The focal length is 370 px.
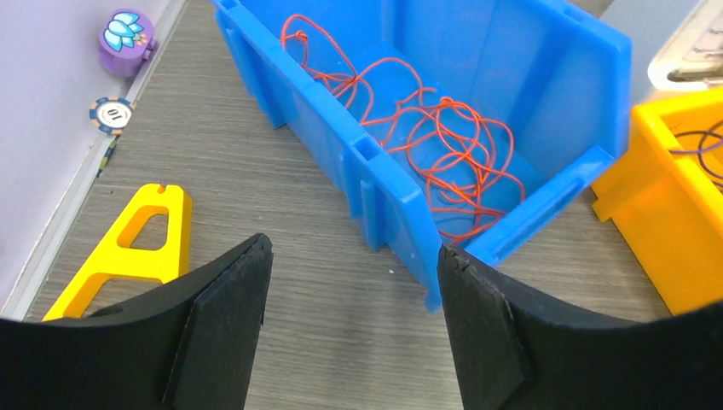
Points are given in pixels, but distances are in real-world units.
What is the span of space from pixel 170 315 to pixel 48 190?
13.97 inches

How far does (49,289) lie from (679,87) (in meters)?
0.441

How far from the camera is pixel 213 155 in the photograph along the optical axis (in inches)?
11.96

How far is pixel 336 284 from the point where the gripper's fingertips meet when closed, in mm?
107

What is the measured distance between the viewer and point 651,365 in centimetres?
4.6

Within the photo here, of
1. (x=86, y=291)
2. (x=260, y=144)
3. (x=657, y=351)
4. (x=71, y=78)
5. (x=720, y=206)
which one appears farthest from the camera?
(x=71, y=78)

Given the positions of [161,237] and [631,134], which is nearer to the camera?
[631,134]

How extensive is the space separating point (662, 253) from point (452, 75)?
18.8 centimetres

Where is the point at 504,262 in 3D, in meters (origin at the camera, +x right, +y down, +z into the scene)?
(0.097, 0.039, 0.250)

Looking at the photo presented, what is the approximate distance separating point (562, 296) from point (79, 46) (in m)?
0.466

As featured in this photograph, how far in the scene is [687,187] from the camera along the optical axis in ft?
0.612

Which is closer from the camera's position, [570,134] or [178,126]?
[570,134]

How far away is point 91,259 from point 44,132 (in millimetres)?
157

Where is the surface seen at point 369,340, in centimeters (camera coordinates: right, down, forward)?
(0.5, 8.5, 23.2)

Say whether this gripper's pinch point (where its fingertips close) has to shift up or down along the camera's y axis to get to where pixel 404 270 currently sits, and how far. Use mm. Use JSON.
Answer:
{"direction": "down", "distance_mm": 25}

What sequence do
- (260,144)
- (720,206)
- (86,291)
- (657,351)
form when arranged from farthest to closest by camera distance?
(260,144), (86,291), (720,206), (657,351)

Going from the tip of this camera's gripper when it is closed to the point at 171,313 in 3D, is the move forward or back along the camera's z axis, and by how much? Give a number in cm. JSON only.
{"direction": "back", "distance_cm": 7.5}

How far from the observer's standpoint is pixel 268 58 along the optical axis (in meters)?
0.194

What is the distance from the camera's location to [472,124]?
29.7cm

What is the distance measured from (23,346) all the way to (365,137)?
136 millimetres

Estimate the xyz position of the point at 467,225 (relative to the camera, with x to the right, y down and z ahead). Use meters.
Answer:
(0.075, 0.014, 0.260)

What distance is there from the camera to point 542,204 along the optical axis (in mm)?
207

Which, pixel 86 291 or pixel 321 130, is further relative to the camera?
pixel 86 291

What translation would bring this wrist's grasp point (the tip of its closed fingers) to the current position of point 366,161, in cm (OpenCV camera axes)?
(0.5, -3.7, 1.0)

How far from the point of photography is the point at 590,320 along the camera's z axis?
7.0 cm

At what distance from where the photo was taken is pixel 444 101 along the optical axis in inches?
11.59

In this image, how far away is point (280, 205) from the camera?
10.98 inches
